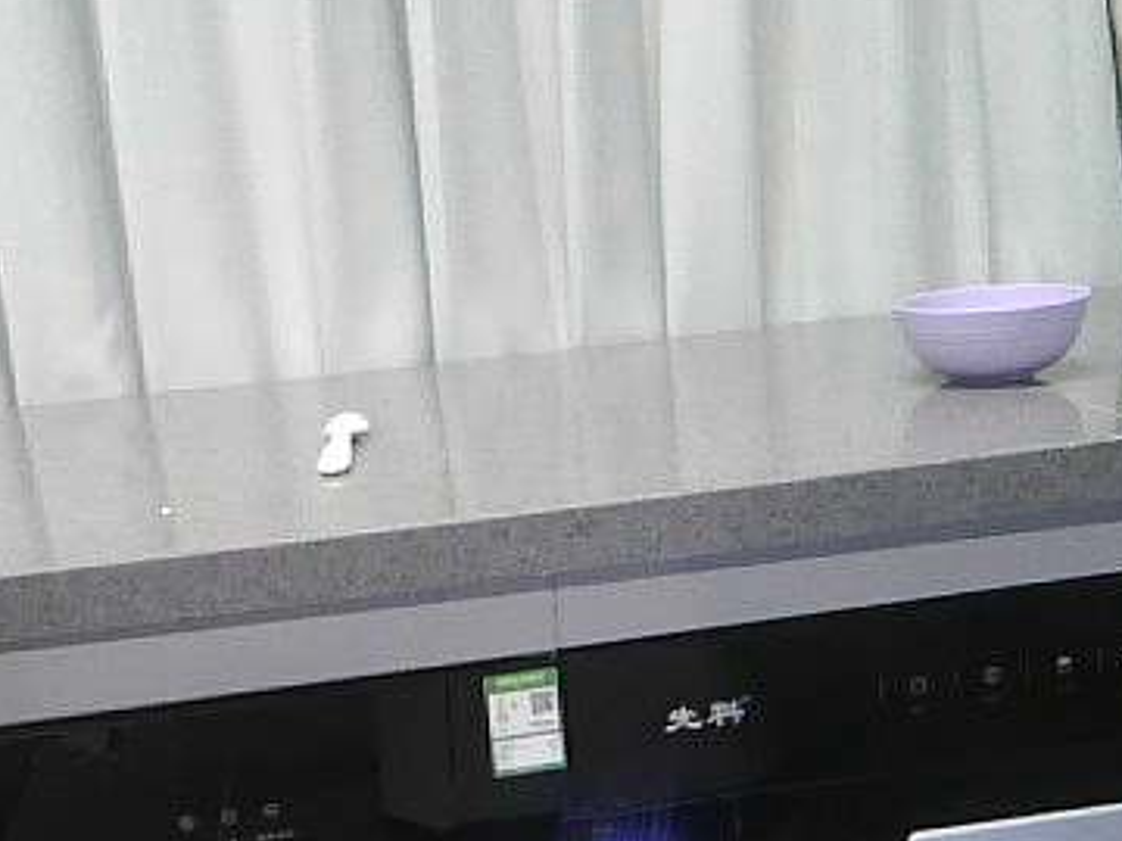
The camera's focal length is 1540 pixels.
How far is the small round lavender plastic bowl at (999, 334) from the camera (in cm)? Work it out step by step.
Real size ≈ 11.4 cm
Endpoints: (905, 334), (1076, 334)
Size in the image = 1076 - 905 = 171 px
Distance from the camera = focal length · real size / size in the image = 1540 · 11.4 / 171 = 102.7 cm
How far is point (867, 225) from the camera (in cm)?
150.5
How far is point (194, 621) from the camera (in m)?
0.85
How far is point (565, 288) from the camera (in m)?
1.46
